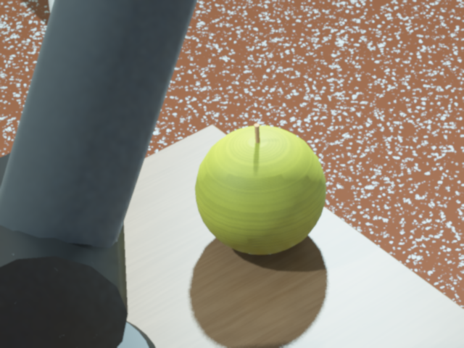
Which of the two, point (452,73) or point (185,312), is further from the camera? -> Point (452,73) is the farther one.
does the camera sit more than 20 feet from point (433,3)
(Y/N) -> N
What's the depth to point (262,25)? -> Its depth is about 7.9 feet.
Estimate the camera's range to point (338,140). -> Around 7.3 feet.
Estimate depth: point (329,188). -> The camera is 7.1 feet from point (329,188).
Tell me the distance between point (338,140) and point (185,312). -> Somewhere around 4.0 feet.
